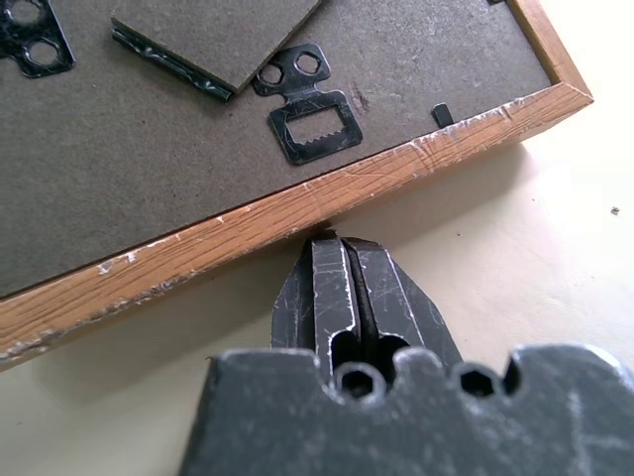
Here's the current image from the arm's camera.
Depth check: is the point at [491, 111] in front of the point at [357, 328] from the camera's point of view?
Nope.
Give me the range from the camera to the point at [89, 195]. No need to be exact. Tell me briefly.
Roughly 0.08 m.
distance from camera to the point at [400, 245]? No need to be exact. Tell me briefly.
0.12 m or so.
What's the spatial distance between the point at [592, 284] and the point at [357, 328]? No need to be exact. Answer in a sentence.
My estimate is 0.10 m.
